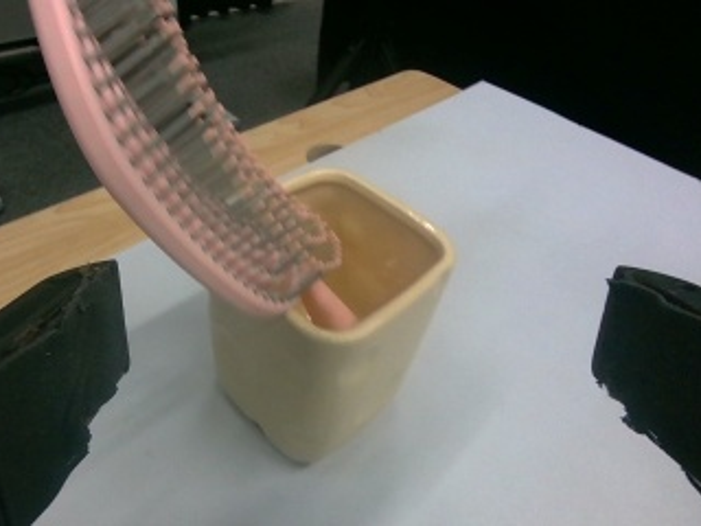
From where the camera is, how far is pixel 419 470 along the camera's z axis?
0.242 meters

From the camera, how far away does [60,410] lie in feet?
0.212

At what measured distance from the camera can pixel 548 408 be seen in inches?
11.02

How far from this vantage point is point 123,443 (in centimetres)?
22.5

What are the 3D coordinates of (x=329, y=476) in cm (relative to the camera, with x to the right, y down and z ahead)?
(-1.1, 10.4, 23.1)

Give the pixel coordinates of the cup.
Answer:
(334,329)

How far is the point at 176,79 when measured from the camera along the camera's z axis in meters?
0.109

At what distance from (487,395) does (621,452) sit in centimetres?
7.4

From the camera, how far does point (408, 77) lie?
1.987 ft

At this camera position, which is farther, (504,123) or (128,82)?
(504,123)

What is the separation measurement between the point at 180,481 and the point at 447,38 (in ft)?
4.225

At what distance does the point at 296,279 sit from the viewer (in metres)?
0.152

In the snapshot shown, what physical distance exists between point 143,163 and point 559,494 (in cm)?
25.1

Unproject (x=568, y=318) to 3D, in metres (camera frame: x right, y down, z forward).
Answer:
(0.146, 0.038, 0.332)

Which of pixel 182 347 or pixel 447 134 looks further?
pixel 447 134

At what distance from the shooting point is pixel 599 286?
14.17 inches

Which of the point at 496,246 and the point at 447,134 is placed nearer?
the point at 496,246

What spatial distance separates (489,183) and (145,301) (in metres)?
0.304
